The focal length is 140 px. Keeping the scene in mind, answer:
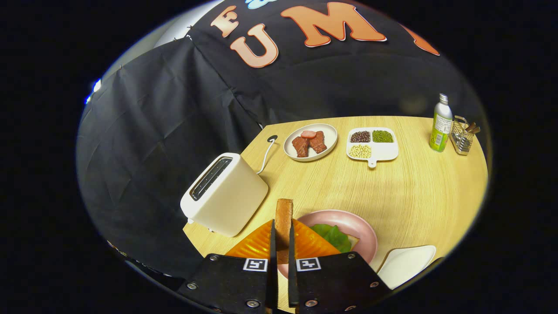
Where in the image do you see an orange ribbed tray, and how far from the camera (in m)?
(257,244), 0.089 m

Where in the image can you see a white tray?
(405, 261)

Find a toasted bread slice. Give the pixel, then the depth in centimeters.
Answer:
(284, 216), 13.6 centimeters

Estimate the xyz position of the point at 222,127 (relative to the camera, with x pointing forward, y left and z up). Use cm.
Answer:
(98.2, 45.4, 30.0)

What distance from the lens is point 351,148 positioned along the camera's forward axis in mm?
390

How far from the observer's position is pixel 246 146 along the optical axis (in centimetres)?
110.8

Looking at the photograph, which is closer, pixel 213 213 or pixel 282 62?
pixel 213 213

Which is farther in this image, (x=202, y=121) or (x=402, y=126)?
(x=202, y=121)

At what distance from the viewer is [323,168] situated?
1.320 feet

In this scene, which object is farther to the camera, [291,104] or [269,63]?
[291,104]

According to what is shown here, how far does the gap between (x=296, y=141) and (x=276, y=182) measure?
7.57 inches

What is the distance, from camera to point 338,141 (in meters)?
0.455

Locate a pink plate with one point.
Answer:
(358,226)

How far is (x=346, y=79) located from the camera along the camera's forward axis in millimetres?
475

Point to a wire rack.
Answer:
(463,136)

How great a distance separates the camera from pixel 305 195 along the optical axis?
1.190 ft

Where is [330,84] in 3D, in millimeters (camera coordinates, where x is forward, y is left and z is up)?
(549, -221, 417)

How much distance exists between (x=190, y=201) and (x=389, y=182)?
465 mm

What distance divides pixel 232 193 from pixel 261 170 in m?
0.212

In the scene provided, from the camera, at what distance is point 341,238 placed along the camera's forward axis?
0.688ft

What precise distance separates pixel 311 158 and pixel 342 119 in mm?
285

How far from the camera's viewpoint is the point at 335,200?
1.023 ft

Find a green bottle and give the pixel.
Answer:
[441, 124]
